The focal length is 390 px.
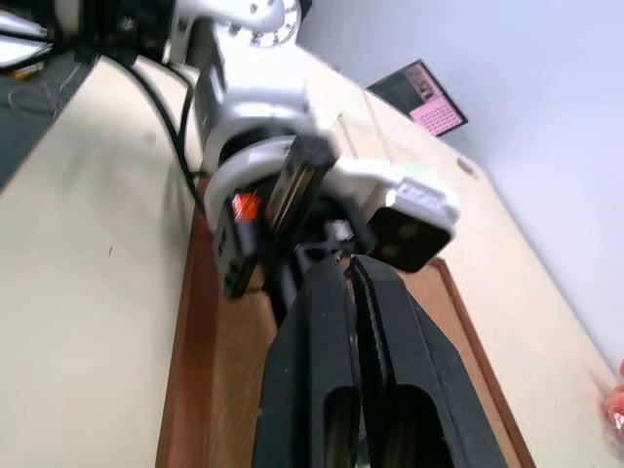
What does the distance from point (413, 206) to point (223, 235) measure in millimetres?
80

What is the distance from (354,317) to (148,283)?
0.161 m

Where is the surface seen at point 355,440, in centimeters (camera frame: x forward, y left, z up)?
(6.2, -0.8, -3.3)

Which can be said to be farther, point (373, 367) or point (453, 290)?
point (453, 290)

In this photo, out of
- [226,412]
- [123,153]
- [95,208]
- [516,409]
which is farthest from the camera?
[516,409]

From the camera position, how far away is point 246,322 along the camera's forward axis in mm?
219

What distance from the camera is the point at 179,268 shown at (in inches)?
8.75

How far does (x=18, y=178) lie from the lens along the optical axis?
200 mm

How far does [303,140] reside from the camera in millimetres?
114

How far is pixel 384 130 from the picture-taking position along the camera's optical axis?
65.5cm

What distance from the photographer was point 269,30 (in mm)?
201

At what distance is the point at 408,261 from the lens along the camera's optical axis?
0.600 ft

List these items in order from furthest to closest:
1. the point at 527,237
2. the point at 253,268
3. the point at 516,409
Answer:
the point at 527,237
the point at 516,409
the point at 253,268

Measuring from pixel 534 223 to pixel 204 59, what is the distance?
2.225ft

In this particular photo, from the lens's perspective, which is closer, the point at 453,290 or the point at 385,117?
the point at 453,290

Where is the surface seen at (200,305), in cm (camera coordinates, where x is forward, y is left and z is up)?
(20.9, 5.8, -3.9)

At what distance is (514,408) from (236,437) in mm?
267

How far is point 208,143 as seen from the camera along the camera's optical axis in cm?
18.0

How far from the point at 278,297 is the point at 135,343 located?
91 millimetres

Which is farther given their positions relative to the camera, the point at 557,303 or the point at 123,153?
the point at 557,303

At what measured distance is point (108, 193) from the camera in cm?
22.8

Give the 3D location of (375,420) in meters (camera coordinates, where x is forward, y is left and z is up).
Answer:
(0.065, -0.012, -0.032)

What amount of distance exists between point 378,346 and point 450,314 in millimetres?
334
